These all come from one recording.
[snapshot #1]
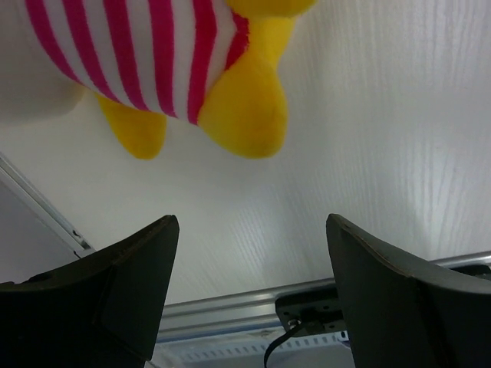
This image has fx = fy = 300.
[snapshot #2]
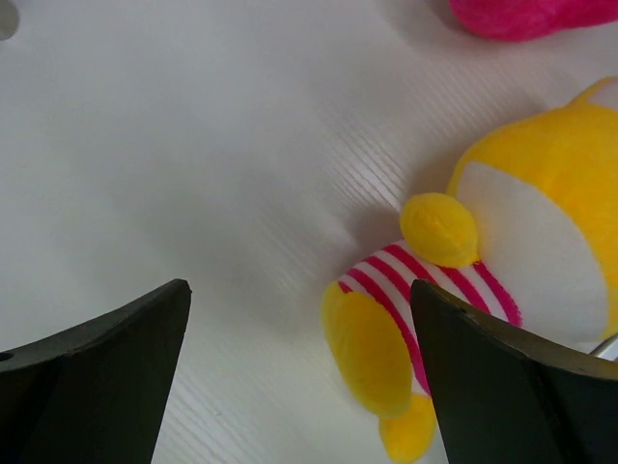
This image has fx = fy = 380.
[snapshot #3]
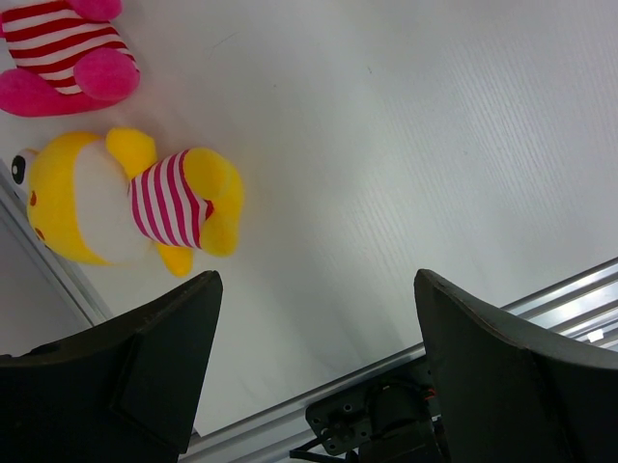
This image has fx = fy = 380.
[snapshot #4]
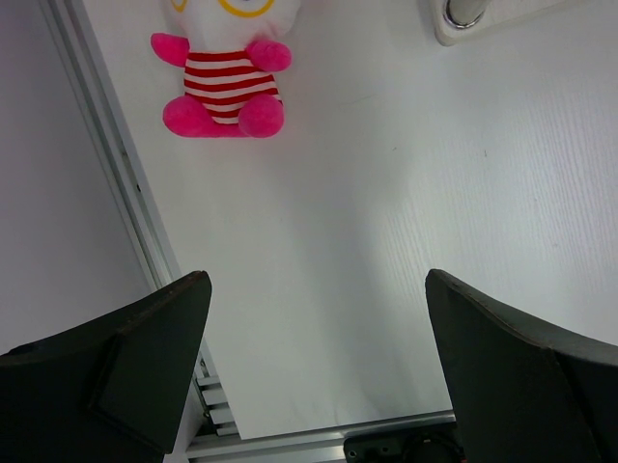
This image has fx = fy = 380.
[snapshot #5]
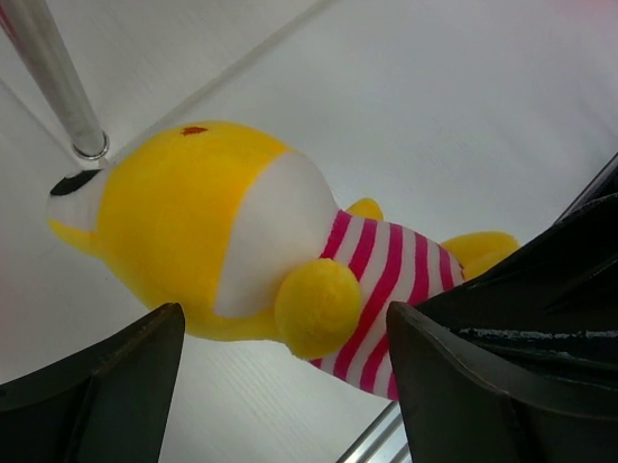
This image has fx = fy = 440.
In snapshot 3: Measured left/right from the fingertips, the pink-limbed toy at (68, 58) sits 188 millimetres left.
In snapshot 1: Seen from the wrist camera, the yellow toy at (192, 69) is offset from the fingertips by 20 millimetres left.
